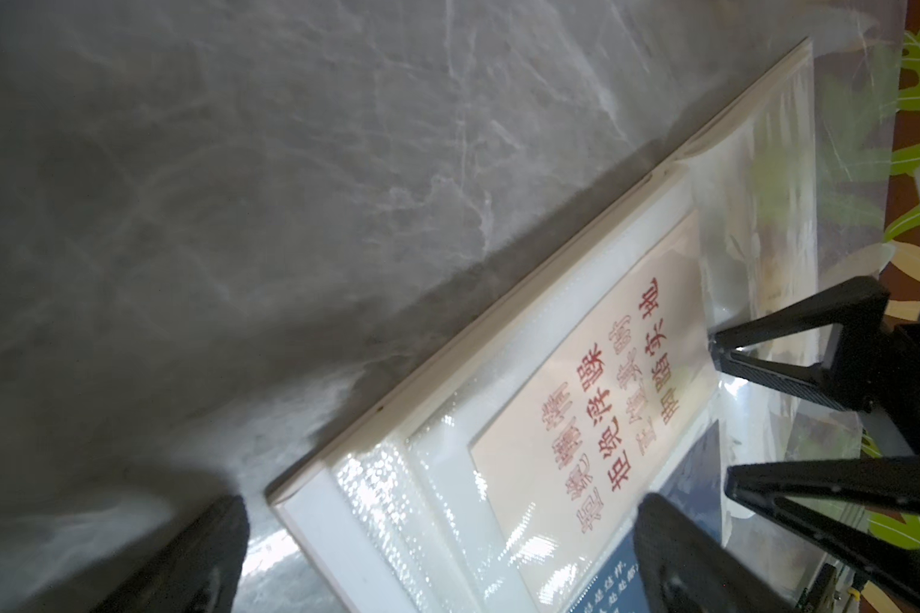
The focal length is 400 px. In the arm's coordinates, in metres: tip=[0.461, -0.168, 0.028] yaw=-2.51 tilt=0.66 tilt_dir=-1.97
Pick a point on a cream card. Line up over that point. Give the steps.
Cream card: at (568, 455)
Going straight down, the gripper lands at: (389, 471)
Gap right in the image ~ 0.077 m
Gap up in the image ~ -0.019 m (measured in the arm's xy plane; from this camera angle, the point appears above the landing spot)
Image right, in the arm's axes = (cos(yaw), sin(yaw)) = (cos(-2.51), sin(-2.51)) = (-0.807, -0.590)
Image up, in the arm's axes = (-sin(yaw), cos(yaw)) = (0.590, -0.807)
Move = gap right * image right + gap up * image up = 0.077 * (-0.807, -0.590) + (-0.019) * (0.590, -0.807) = (-0.073, -0.030) m
Target = tip + move = (0.461, -0.168) + (-0.073, -0.030) = (0.388, -0.198) m
Length of the move = sqrt((-0.073)**2 + (-0.030)**2) = 0.079 m
Lined up already (within 0.02 m)? 0.079 >= 0.02, so no
